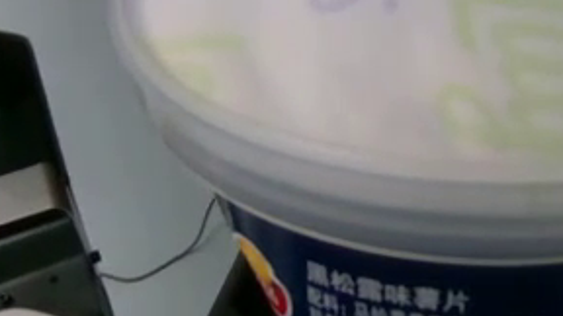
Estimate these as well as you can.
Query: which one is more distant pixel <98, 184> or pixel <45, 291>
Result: pixel <98, 184>
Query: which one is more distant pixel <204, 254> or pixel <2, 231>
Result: pixel <204, 254>
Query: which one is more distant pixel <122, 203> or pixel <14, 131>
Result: pixel <122, 203>
